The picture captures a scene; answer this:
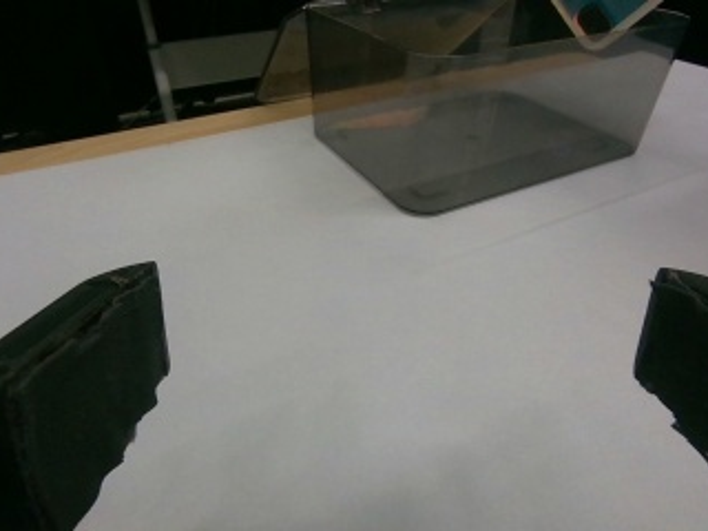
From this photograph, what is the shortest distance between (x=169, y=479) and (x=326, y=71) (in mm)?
282

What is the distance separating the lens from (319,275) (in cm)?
26.0

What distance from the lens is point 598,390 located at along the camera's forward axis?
20.3cm

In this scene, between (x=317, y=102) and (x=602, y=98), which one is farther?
(x=317, y=102)

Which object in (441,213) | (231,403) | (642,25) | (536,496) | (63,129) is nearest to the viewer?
(536,496)

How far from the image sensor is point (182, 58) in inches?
61.09

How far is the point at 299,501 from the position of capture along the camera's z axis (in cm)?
16.5

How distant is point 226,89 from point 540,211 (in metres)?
1.69

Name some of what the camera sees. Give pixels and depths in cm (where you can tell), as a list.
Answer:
- bin [485, 122]: 28.1 cm
- case [600, 18]

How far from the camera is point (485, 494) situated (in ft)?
0.55

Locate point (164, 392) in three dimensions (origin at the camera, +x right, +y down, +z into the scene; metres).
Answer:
(-0.079, 0.053, 0.200)

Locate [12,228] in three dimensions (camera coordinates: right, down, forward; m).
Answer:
(-0.210, -0.022, 0.292)

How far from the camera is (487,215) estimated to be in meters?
0.31

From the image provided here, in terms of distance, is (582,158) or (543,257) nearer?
(543,257)

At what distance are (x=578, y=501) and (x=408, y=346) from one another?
89 millimetres

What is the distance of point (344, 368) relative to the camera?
0.21m

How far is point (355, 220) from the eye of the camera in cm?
30.3

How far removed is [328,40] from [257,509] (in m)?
0.29
